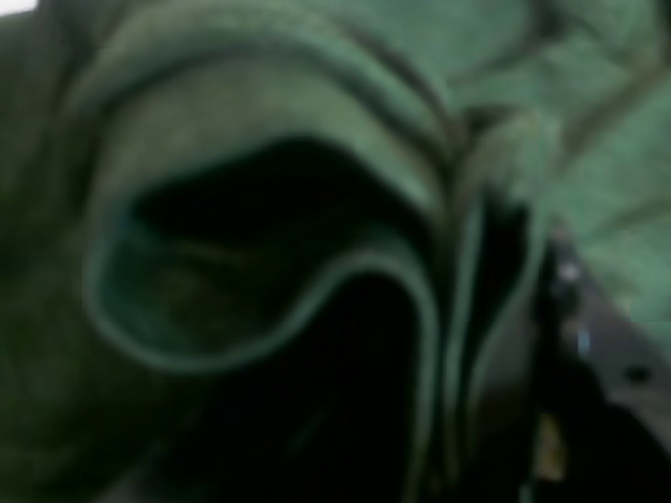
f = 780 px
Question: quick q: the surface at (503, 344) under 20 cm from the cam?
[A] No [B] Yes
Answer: [B]

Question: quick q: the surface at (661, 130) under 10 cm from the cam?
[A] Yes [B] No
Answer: [B]

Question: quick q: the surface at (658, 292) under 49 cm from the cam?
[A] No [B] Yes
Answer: [B]

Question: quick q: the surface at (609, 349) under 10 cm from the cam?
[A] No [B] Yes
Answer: [B]

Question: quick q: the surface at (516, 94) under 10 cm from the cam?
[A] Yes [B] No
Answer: [B]

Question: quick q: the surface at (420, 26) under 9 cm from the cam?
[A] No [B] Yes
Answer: [A]

